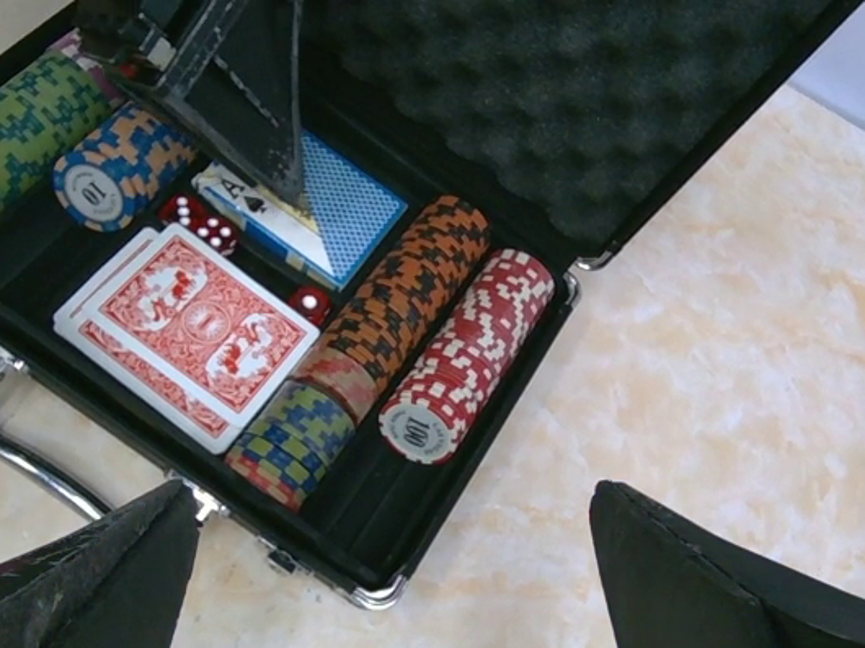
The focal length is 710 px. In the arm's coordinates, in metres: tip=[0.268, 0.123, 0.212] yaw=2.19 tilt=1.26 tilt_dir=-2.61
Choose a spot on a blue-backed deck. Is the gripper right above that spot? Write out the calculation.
Blue-backed deck: pixel (337, 211)
Going straight down, the gripper lands at: (288, 592)
Gap right in the image ≈ 0.008 m
Gap up in the image ≈ 0.187 m
Image right, in the arm's axes = (cos(yaw), sin(yaw)) = (cos(2.19), sin(2.19)) = (-0.580, 0.814)
Image up, in the arm's axes = (-sin(yaw), cos(yaw)) = (-0.814, -0.580)
Move = gap right · image right + gap up · image up = 0.008 · (-0.580, 0.814) + 0.187 · (-0.814, -0.580) = (-0.157, -0.102) m
Target = tip + move = (0.268, 0.123) + (-0.157, -0.102) = (0.111, 0.021) m
Distance to move = √((-0.157)² + (-0.102)²) = 0.187 m
Lined up (within 0.02 m)? 0.187 ≥ 0.02, so no
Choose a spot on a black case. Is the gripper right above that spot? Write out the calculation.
Black case: pixel (28, 245)
Going straight down, the gripper lands at: (288, 592)
Gap right in the image ≈ -0.135 m
Gap up in the image ≈ 0.153 m
Image right, in the arm's axes = (cos(yaw), sin(yaw)) = (cos(2.19), sin(2.19)) = (-0.580, 0.814)
Image up, in the arm's axes = (-sin(yaw), cos(yaw)) = (-0.814, -0.580)
Move = gap right · image right + gap up · image up = -0.135 · (-0.580, 0.814) + 0.153 · (-0.814, -0.580) = (-0.046, -0.199) m
Target = tip + move = (0.268, 0.123) + (-0.046, -0.199) = (0.222, -0.076) m
Distance to move = √((-0.046)² + (-0.199)²) = 0.204 m
Lined up (within 0.02 m)? 0.204 ≥ 0.02, so no
